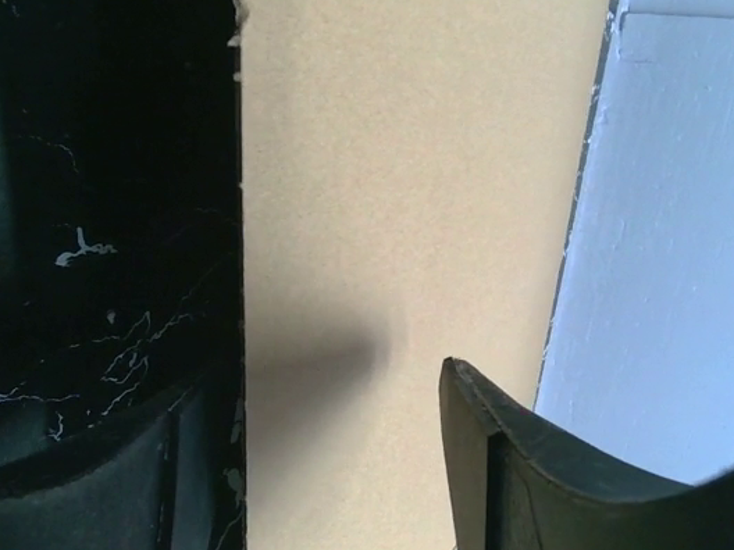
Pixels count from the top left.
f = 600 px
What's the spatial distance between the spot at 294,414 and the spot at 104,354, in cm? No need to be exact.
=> 6 cm.
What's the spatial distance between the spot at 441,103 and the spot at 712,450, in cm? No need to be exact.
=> 63 cm.
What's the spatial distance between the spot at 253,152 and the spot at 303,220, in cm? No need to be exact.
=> 2 cm.
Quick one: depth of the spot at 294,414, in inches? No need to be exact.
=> 5 in.
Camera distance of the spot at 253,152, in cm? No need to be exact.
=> 11 cm.
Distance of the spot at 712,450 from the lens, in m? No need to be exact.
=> 0.63 m.
